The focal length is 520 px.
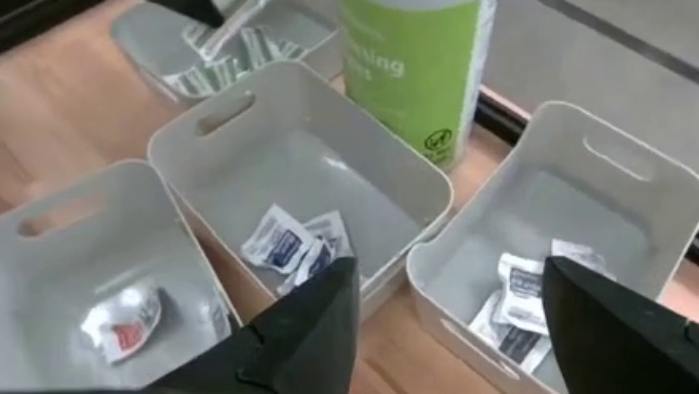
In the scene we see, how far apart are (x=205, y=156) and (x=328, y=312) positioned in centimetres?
37.0

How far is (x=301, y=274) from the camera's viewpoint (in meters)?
0.389

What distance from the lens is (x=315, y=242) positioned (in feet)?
1.309

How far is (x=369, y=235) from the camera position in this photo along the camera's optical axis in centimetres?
41.8

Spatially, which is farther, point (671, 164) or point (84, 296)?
point (84, 296)

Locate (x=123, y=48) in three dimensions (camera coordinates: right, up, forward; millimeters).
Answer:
(-186, 124, 447)

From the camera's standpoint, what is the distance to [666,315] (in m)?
0.071

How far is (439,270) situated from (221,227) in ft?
0.588

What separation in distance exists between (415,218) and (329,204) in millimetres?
73

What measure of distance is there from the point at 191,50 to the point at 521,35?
4.951 feet

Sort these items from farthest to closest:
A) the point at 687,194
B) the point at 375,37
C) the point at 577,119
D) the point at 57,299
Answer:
the point at 57,299 → the point at 577,119 → the point at 687,194 → the point at 375,37

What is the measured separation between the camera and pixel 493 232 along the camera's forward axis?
1.344ft

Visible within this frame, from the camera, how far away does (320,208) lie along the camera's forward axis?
436 mm

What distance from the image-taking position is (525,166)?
0.420 m

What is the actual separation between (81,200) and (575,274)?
0.364m

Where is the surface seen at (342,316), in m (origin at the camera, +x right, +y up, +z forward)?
(-0.001, -0.020, 0.088)

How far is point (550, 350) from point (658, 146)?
1.392 m

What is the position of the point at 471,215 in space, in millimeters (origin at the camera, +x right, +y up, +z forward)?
(93, -14, 383)

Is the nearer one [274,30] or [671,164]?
[671,164]

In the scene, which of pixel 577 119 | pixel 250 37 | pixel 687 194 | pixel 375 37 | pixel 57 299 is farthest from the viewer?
pixel 250 37

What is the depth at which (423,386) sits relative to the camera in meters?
0.355

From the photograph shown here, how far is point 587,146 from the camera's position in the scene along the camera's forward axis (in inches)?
15.27

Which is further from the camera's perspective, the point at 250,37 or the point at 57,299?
the point at 250,37
